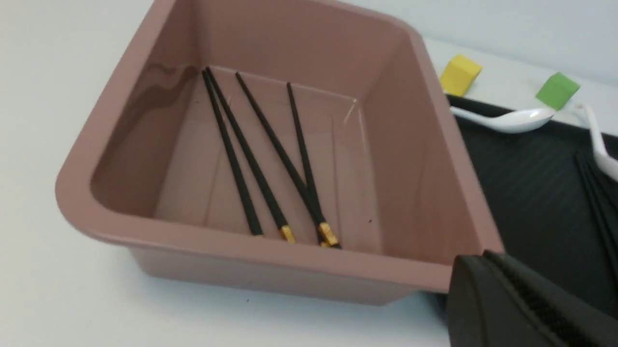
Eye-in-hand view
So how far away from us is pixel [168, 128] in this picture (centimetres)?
31.5
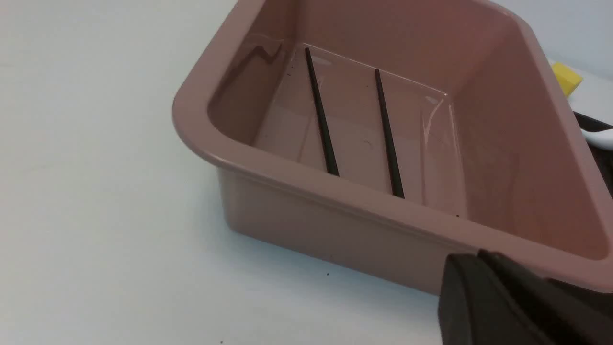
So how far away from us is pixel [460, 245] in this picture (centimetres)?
17.7
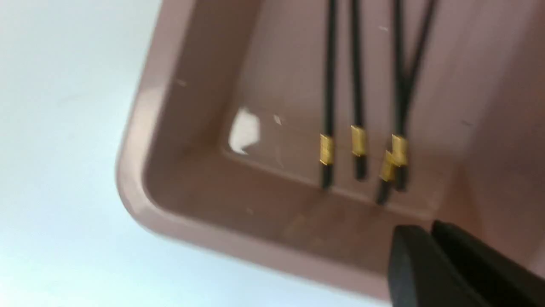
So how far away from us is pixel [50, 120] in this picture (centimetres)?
27.6
